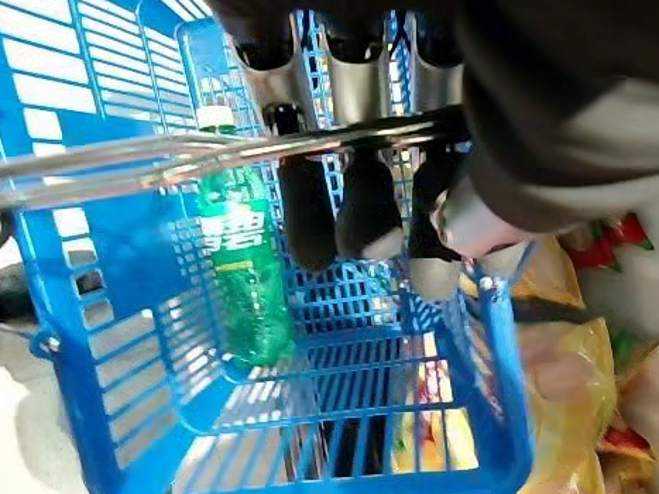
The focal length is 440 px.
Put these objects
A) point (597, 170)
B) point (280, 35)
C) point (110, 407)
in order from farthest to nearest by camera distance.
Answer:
1. point (110, 407)
2. point (280, 35)
3. point (597, 170)

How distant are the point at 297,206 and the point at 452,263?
4.8 centimetres

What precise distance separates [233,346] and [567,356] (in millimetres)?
314

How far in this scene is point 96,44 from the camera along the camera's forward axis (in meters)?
0.331

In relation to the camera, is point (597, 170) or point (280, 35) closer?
point (597, 170)

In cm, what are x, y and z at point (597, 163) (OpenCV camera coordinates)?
(3.7, -1.2, 5.9)

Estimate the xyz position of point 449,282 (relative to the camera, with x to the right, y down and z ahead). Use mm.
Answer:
(37, 11, 131)

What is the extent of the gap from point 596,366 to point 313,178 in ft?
1.226

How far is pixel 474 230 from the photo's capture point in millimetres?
94

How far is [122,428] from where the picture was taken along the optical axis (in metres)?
0.303

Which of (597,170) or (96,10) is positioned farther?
(96,10)

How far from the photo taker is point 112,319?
304mm

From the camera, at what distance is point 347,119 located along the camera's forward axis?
135mm

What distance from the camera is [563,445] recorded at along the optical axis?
0.368 meters

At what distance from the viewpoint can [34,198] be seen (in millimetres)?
173

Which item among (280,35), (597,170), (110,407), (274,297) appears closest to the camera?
(597,170)

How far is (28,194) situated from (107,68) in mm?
203

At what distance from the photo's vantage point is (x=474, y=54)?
0.202 feet

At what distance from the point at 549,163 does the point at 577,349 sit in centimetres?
39.9

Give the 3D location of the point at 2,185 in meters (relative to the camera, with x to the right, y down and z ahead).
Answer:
(-0.134, -0.025, 0.195)

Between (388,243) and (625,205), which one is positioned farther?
(388,243)

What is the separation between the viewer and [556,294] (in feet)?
1.418

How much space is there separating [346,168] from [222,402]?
0.321 meters
